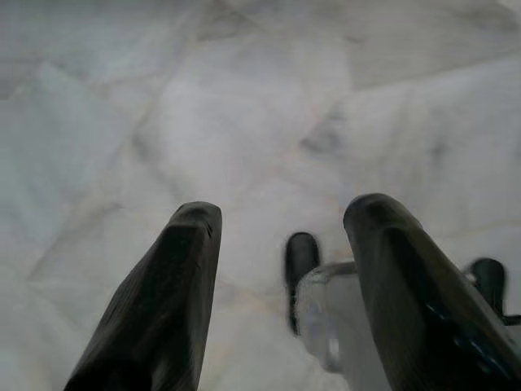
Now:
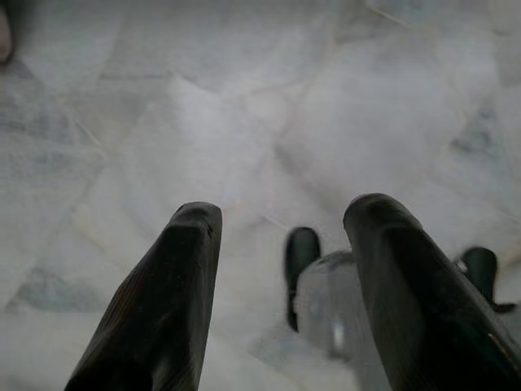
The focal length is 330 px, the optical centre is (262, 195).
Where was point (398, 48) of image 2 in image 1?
[255, 48]
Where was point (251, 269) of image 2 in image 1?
[101, 253]
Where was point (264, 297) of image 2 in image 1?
[111, 282]
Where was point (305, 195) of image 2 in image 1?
[157, 185]
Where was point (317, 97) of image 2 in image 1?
[175, 90]
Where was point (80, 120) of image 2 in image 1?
out of view
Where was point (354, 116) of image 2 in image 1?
[209, 111]
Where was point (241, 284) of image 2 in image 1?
[90, 268]
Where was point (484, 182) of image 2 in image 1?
[330, 181]
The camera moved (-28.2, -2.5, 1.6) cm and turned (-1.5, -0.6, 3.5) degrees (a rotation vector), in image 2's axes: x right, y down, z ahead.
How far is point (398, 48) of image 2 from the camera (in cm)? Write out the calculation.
Same point in image 1: (255, 48)
Lens distortion: small
With the camera's turn undone = (255, 48) rotated by (1.5, 0.6, -3.5) degrees = (249, 38)
Parallax in x = 249 - 398 = -149 px
Pixels from centre = 249 - 262 = -13 px
Depth = (focal length · move right - pixels from centre · move ahead) / parallax = (330 · (-28.2) - (-13) · 1.6) / (-149) = (-9306 - (-20.8)) / (-149) = -9285.2 / (-149) = 62.3 cm
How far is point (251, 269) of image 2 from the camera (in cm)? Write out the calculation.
Same point in image 1: (101, 253)
Lens distortion: small
With the camera's turn undone = (101, 253) rotated by (1.5, 0.6, -3.5) degrees = (110, 253)
Parallax in x = 110 - 251 = -141 px
Pixels from centre = 110 - 262 = -152 px
Depth = (focal length · move right - pixels from centre · move ahead) / parallax = (330 · (-28.2) - (-152) · 1.6) / (-141) = (-9306 - (-243.2)) / (-141) = -9062.8 / (-141) = 64.3 cm
